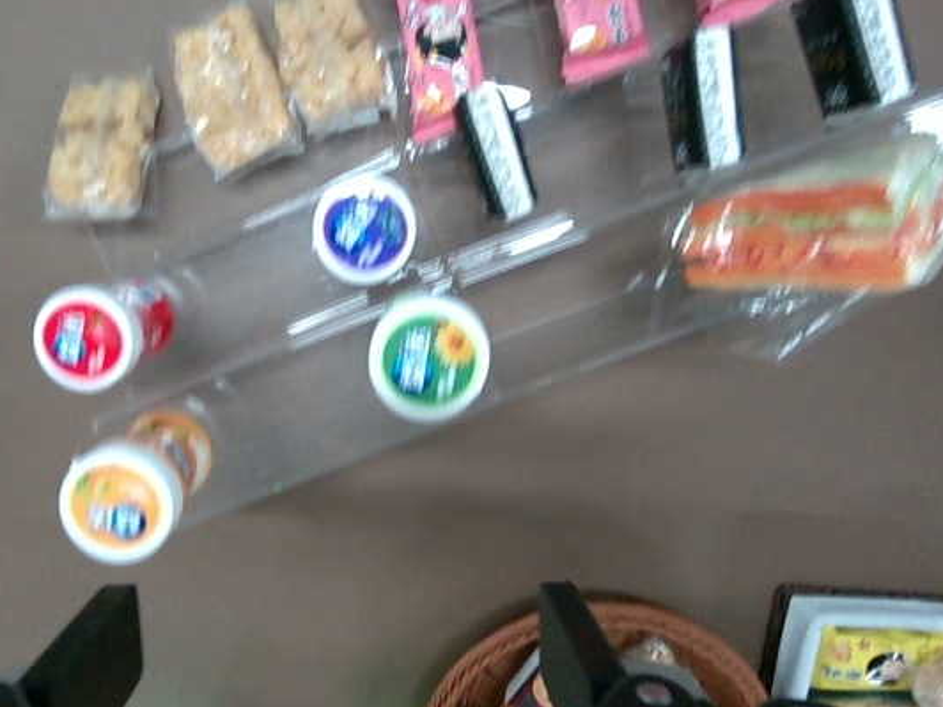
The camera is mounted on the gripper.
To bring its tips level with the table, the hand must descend 39 centimeters.
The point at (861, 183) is 24 centimeters above the table.
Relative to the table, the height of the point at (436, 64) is 7 centimeters.
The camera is 54 centimeters above the table.
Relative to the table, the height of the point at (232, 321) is 0 centimeters.
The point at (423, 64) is 7 centimeters above the table.
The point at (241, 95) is 4 centimeters above the table.
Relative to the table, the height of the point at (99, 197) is 6 centimeters.
